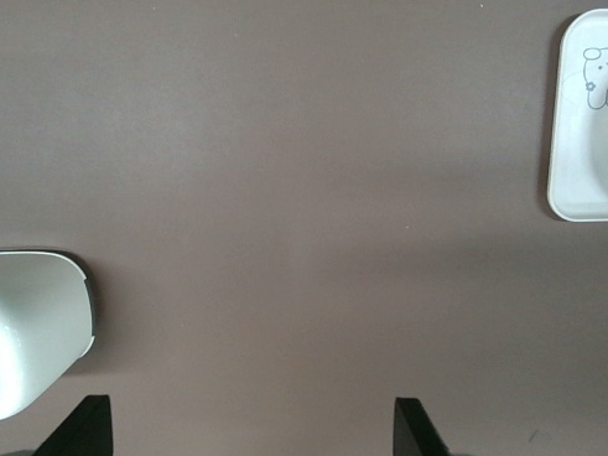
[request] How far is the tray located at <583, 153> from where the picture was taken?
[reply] about 54.2cm
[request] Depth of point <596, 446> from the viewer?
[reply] about 60.9cm
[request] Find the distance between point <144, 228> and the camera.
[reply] about 54.6cm
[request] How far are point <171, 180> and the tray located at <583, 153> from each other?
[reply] about 45.8cm
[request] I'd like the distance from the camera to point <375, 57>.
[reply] about 52.1cm
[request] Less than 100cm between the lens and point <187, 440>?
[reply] yes
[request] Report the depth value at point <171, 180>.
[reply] about 53.8cm
